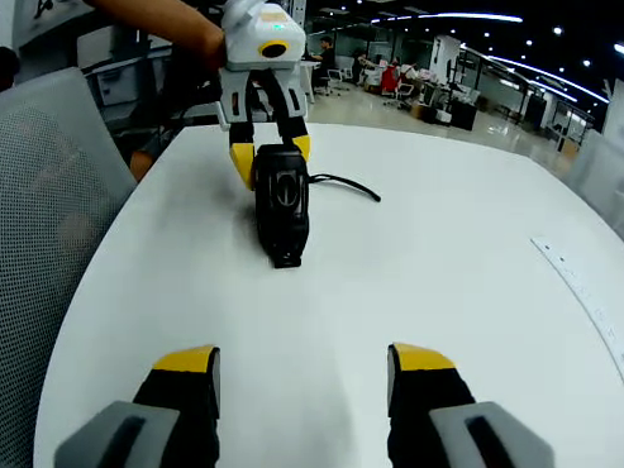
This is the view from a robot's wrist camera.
Question: i need the depth for point (x=463, y=19)
Roughly is fine.
Answer: 144 in

Question: Guess how far point (x=267, y=318) is from the lens. Roughly is fine.
Answer: 8 in

Question: Given point (x=353, y=343) and the tape measure at (x=282, y=197), return the one closer to the camera.
Answer: point (x=353, y=343)

Question: Which is at a greater distance from the camera, point (x=360, y=191) or point (x=156, y=53)?
Answer: point (x=156, y=53)

